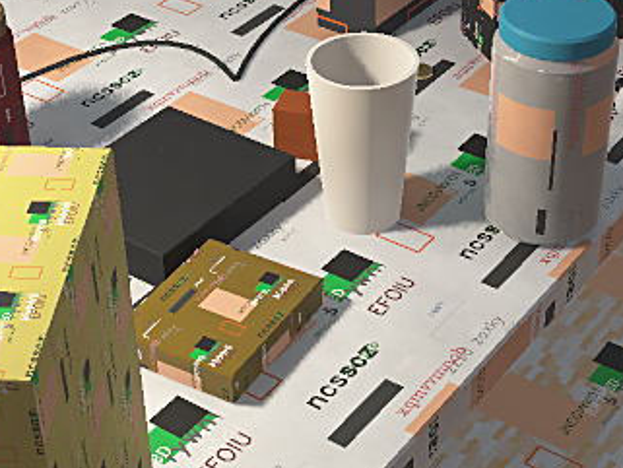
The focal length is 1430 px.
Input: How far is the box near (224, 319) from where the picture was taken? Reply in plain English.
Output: The camera's distance to the box near (224, 319) comes out to 32.3 in.
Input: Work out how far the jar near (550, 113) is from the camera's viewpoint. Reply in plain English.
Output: In camera coordinates, the jar near (550, 113) has a depth of 32.9 in.
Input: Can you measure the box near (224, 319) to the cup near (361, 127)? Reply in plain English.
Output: A string stretched from the box near (224, 319) to the cup near (361, 127) would measure 5.6 in.
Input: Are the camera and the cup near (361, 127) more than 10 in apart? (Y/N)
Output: Y
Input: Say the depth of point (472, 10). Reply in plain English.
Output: In this image, the depth of point (472, 10) is roughly 43.0 in.
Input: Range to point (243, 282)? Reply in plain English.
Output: The camera sees point (243, 282) at a depth of 33.3 in.
